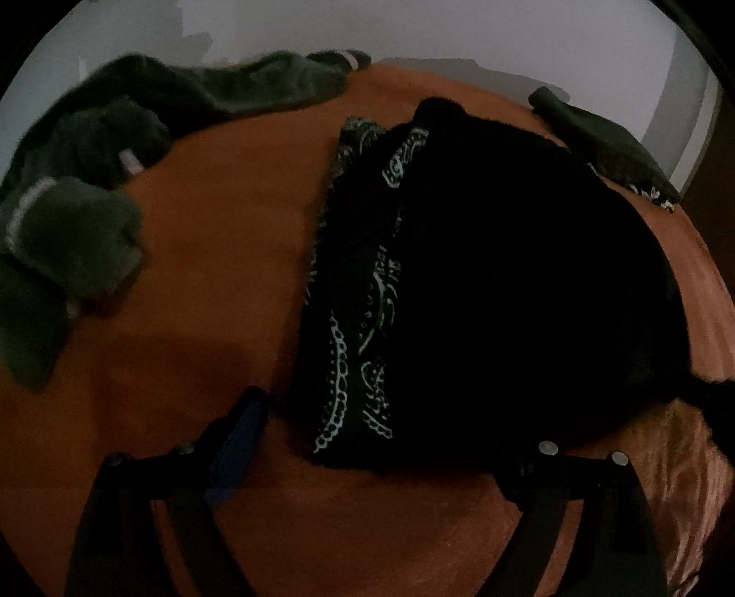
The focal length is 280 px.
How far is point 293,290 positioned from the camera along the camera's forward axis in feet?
0.522

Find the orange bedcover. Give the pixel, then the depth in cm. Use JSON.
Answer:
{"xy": [221, 221], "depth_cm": 18.4}

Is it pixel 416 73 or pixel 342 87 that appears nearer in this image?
pixel 342 87

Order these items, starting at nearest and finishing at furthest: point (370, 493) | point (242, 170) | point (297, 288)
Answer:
point (370, 493) < point (297, 288) < point (242, 170)

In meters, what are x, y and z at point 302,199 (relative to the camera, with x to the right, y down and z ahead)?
(-0.048, -0.080, 0.200)

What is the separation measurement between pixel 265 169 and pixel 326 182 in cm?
6.0

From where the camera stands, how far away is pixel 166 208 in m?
0.189

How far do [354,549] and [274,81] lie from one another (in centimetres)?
49.3

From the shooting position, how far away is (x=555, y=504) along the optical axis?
0.046m

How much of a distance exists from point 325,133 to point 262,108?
11.6cm

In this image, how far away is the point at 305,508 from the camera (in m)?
0.101

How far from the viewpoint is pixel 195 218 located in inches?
7.24

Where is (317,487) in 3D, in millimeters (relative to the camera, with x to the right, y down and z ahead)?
(-22, 81, 107)

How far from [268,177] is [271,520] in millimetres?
240

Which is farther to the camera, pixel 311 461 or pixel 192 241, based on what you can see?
pixel 192 241

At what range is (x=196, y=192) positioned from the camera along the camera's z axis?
0.200 metres

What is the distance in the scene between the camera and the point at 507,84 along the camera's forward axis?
588 millimetres

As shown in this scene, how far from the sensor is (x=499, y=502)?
0.341 ft

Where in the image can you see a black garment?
(506, 276)
